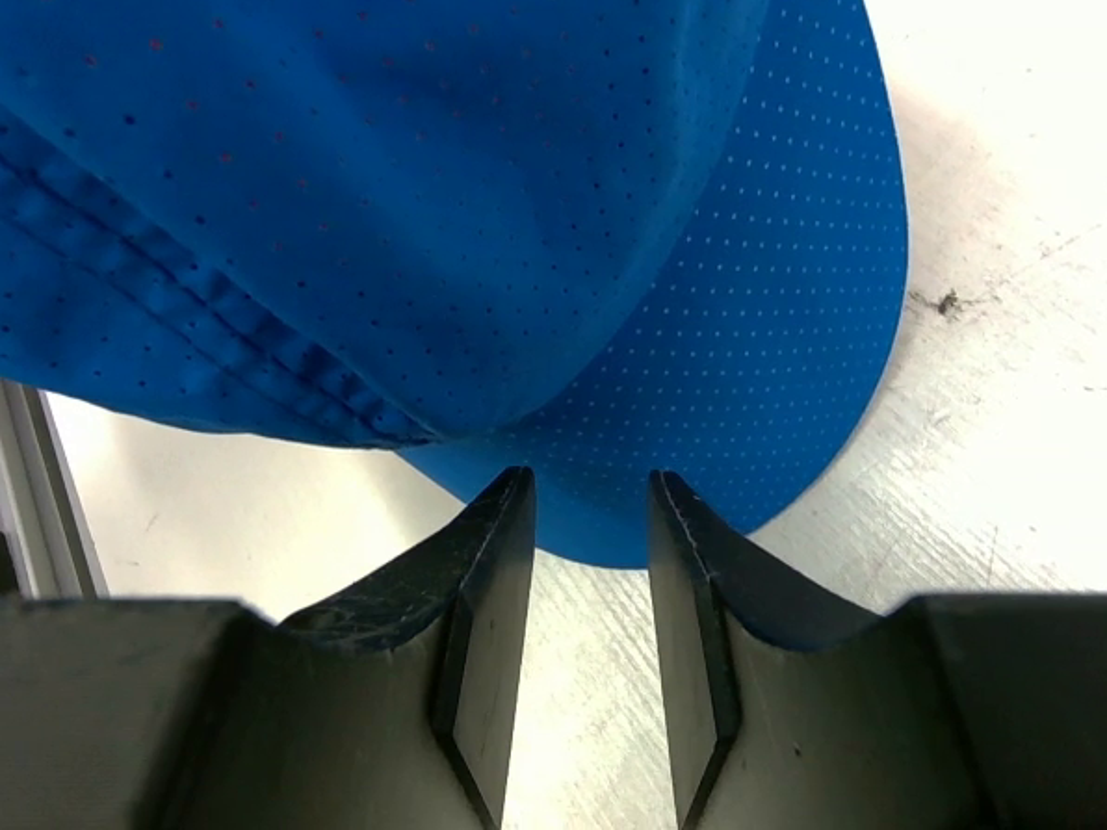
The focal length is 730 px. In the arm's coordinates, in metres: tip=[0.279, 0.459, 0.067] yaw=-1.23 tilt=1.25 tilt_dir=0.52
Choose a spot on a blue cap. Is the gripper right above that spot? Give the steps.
Blue cap: pixel (472, 207)
Going straight down, the gripper lands at: (576, 473)
Gap right in the image ≈ 0.020 m (measured in the arm's xy plane; from this camera angle, the point appears left of the landing spot)
Gap up in the image ≈ 0.020 m
Image right, in the arm's axes = (cos(yaw), sin(yaw)) = (cos(-1.23), sin(-1.23)) = (0.334, -0.942)
Image up, in the arm's axes = (-sin(yaw), cos(yaw)) = (0.942, 0.334)
Move = gap right × image right + gap up × image up = 0.020 × (0.334, -0.942) + 0.020 × (0.942, 0.334) = (0.026, -0.012) m
Target = tip + move = (0.279, 0.459) + (0.026, -0.012) = (0.305, 0.447) m
Length of the move = √(0.026² + (-0.012)²) = 0.029 m
Lined up (within 0.02 m)? 0.029 ≥ 0.02, so no
